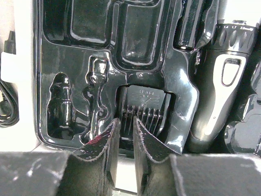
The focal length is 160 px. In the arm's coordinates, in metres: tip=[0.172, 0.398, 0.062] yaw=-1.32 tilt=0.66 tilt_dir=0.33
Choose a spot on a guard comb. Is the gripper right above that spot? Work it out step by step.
Guard comb: at (145, 108)
Where the gripper would land: (126, 121)
Offset right in the image: about 0.018 m
Offset up in the image: about 0.012 m
Image right, in the arm's axes = (cos(yaw), sin(yaw)) = (cos(-1.32), sin(-1.32)) = (0.248, -0.969)
Image up, in the arm's axes = (-sin(yaw), cos(yaw)) = (0.969, 0.248)
Move = offset right * image right + offset up * image up = 0.018 * (0.248, -0.969) + 0.012 * (0.969, 0.248) = (0.016, -0.014) m
Target = tip + move = (0.172, 0.398) + (0.016, -0.014) = (0.188, 0.384) m
Distance to move = sqrt(0.016^2 + (-0.014)^2) = 0.021 m
Lined up (within 0.02 m)? 0.021 >= 0.02, so no
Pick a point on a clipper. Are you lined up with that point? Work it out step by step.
Clipper: at (221, 81)
Where the gripper would land: (126, 121)
Offset right in the image: about 0.082 m
Offset up in the image: about 0.038 m
Image right, in the arm's axes = (cos(yaw), sin(yaw)) = (cos(-1.32), sin(-1.32)) = (0.248, -0.969)
Image up, in the arm's axes = (-sin(yaw), cos(yaw)) = (0.969, 0.248)
Move = offset right * image right + offset up * image up = 0.082 * (0.248, -0.969) + 0.038 * (0.969, 0.248) = (0.057, -0.070) m
Target = tip + move = (0.172, 0.398) + (0.057, -0.070) = (0.229, 0.328) m
Distance to move = sqrt(0.057^2 + (-0.070)^2) = 0.090 m
Lined up (within 0.02 m)? 0.090 >= 0.02, so no
